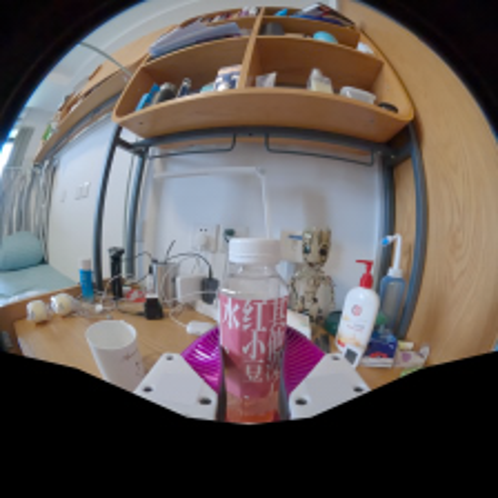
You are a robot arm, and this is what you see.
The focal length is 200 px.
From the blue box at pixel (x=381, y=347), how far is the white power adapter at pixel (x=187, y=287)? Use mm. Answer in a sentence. Between the blue box at pixel (x=381, y=347) and the white power adapter at pixel (x=187, y=287), the distance is 483 millimeters.
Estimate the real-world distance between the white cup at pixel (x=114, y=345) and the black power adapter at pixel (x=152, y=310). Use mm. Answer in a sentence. The real-world distance between the white cup at pixel (x=114, y=345) and the black power adapter at pixel (x=152, y=310) is approximately 211 millimeters.
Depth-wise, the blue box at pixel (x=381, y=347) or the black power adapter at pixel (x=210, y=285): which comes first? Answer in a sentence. Of the blue box at pixel (x=381, y=347) and the black power adapter at pixel (x=210, y=285), the one in front from the camera's view is the blue box.
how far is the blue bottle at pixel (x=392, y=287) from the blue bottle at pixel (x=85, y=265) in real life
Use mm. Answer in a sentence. The direct distance between the blue bottle at pixel (x=85, y=265) and the blue bottle at pixel (x=392, y=287) works out to 786 millimeters.
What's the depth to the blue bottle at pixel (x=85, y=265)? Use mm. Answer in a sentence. Measured from the camera, the blue bottle at pixel (x=85, y=265) is 363 millimeters away.
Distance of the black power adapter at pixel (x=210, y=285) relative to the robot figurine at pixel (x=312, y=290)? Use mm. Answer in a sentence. The distance from the robot figurine at pixel (x=312, y=290) to the black power adapter at pixel (x=210, y=285) is 256 millimeters.
